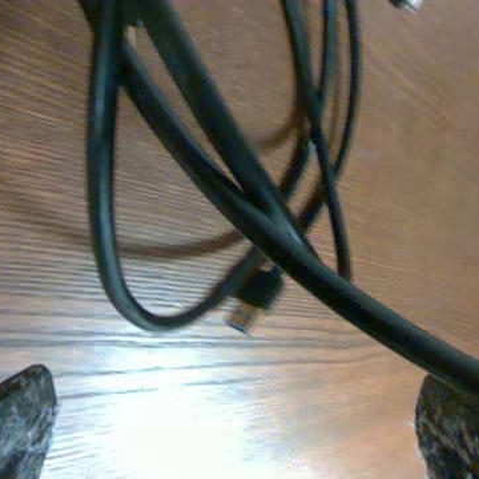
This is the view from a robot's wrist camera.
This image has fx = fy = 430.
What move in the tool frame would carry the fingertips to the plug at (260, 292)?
right: 0.3 in, down: 1.6 in and forward: 4.0 in

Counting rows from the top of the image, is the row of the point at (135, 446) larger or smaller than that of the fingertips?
larger

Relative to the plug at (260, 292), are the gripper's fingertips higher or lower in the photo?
lower

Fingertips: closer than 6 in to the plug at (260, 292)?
yep

